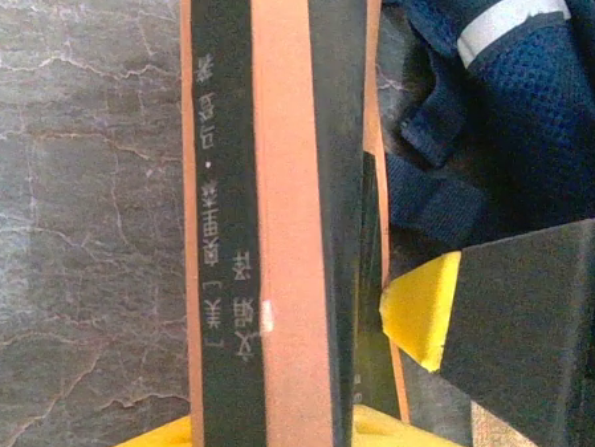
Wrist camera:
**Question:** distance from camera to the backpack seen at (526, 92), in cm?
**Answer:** around 18.2 cm

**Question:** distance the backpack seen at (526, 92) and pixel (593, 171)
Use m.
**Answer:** around 0.037 m

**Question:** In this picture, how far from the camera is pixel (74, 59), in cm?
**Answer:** around 15.2 cm

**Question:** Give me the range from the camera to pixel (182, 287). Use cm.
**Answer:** around 15.4 cm

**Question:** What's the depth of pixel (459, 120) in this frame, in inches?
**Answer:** around 8.2 in

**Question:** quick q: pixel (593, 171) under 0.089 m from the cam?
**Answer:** nope

